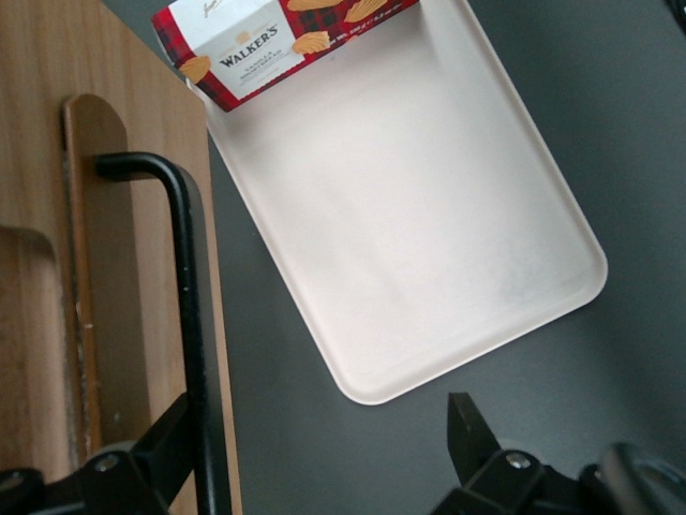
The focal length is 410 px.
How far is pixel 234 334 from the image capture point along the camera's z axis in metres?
0.41

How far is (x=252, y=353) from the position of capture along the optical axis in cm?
40.6

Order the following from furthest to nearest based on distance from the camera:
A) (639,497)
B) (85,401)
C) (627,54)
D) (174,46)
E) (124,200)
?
(627,54), (174,46), (124,200), (85,401), (639,497)

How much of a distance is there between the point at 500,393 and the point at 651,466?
31.2 centimetres

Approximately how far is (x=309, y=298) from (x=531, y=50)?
312 millimetres

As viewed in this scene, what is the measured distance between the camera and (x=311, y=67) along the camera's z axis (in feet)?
1.30

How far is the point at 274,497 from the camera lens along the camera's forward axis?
405mm

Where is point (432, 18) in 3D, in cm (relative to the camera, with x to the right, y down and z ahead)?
(8.0, -22.6, 38.7)

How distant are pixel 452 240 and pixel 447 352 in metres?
0.10

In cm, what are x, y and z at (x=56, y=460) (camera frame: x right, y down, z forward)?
(-9.6, 6.7, 13.5)

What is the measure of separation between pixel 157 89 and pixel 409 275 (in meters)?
0.26

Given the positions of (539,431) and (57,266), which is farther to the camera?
(539,431)

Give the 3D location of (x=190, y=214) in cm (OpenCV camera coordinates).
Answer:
(-5.4, -1.5, 14.1)

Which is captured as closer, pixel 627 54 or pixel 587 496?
pixel 587 496

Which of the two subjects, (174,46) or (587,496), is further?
(174,46)

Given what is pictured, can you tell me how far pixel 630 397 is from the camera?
1.226 feet

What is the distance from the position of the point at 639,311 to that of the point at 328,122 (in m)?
0.34

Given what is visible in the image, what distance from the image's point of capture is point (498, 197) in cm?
38.4

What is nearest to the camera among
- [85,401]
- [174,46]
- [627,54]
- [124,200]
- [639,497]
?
[639,497]

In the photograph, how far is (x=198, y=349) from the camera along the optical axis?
13.3 centimetres

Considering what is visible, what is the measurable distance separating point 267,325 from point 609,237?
1.084 ft

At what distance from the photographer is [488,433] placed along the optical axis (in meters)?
0.11

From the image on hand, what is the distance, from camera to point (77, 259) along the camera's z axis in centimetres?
13.4
